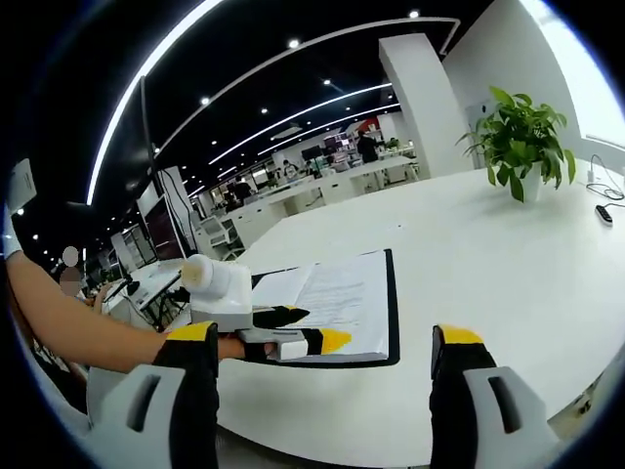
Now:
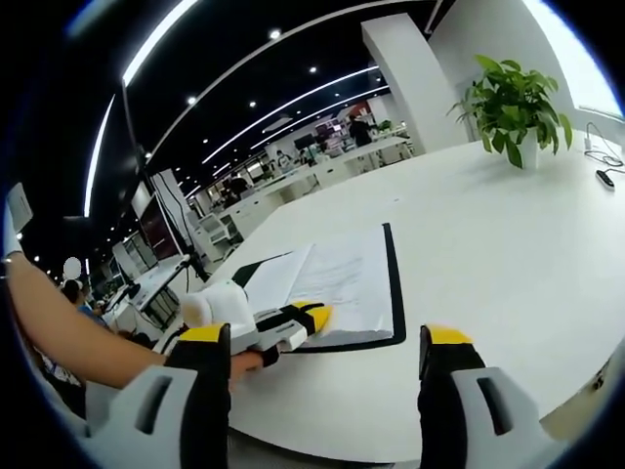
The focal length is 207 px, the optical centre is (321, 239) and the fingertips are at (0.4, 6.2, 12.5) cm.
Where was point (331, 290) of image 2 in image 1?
[333, 309]
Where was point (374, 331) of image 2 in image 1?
[375, 352]
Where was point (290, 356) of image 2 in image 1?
[292, 368]
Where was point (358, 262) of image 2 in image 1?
[360, 286]
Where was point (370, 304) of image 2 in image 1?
[369, 326]
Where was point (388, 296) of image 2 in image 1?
[385, 320]
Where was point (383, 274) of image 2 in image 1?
[382, 298]
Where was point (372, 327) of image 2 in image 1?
[372, 349]
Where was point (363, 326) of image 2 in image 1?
[362, 347]
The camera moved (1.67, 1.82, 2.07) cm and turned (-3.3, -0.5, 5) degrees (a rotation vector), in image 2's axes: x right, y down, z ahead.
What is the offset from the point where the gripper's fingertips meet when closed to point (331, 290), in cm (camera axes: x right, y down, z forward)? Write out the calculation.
In image 1: (333, 309)
Lens distortion: small
With the camera's turn undone = (333, 309) rotated by (3.3, 0.5, -5) degrees = (340, 295)
Parallax in x = 340 - 331 = 9 px, too small to triangulate
Estimated depth: about 32.9 cm
Right of the camera: about 1.7 cm
Down from the camera: about 8.3 cm
From the fingertips = (right, down, depth) - fingertips = (1.7, 8.3, 32.9) - (0.4, 6.2, 12.5) = (1.3, 2.1, 20.4) cm
Would closing now pinch that exact spot? no
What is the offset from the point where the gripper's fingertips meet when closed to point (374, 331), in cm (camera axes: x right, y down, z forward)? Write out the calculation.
In image 1: (375, 352)
Lens distortion: noticeable, but triangulation still works here
With the camera's turn undone = (375, 352) rotated by (3.3, 0.5, -5) degrees = (384, 332)
Parallax in x = 384 - 374 = 10 px
Pixels from centre = 384 - 321 = 63 px
Depth = (focal length * move right - pixels from centre * move ahead) / parallax = (207 * 1.67 - 63 * 2.07) / 10 = (345.69 - 130.41) / 10 = 215.28 / 10 = 21.5 cm
Right of the camera: about 6.1 cm
Down from the camera: about 10.5 cm
From the fingertips = (right, down, depth) - fingertips = (6.1, 10.5, 21.5) - (0.4, 6.2, 12.5) = (5.7, 4.3, 9.0) cm
Would closing now pinch that exact spot? no
